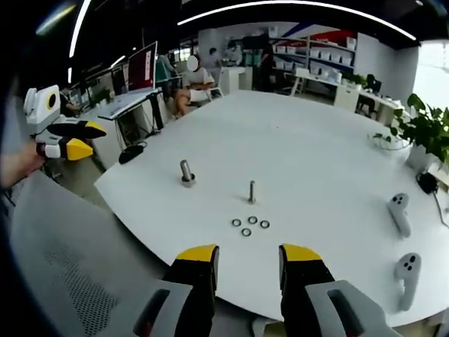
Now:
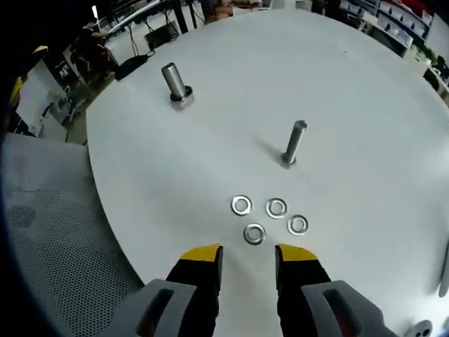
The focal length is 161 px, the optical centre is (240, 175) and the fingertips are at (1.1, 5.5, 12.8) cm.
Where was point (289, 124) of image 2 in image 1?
[248, 184]
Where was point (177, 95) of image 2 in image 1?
[187, 178]
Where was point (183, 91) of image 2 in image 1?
[190, 176]
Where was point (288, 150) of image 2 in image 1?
[251, 196]
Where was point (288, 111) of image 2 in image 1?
[245, 172]
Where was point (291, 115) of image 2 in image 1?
[247, 174]
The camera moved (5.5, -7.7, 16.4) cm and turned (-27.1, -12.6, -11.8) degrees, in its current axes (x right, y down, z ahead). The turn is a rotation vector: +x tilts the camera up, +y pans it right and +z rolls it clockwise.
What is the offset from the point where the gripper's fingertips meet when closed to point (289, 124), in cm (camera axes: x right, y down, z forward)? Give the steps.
In image 1: (248, 184)
Lens distortion: too large to triangulate
Depth ≈ 17.3 cm
Right of the camera ≈ 5.6 cm
Down from the camera ≈ -5.9 cm
From the fingertips = (right, down, depth) − fingertips = (5.6, -5.9, 17.3) − (1.1, 5.5, 12.8) = (4.5, -11.4, 4.5) cm
Would closing now pinch that exact spot? no
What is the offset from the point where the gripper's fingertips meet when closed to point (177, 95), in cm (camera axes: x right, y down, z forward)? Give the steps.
In image 1: (187, 178)
Lens distortion: too large to triangulate
Depth ≈ 17.9 cm
Right of the camera ≈ -8.3 cm
Down from the camera ≈ -10.4 cm
From the fingertips = (right, down, depth) − fingertips = (-8.3, -10.4, 17.9) − (1.1, 5.5, 12.8) = (-9.4, -15.9, 5.1) cm
Would closing now pinch that exact spot? no
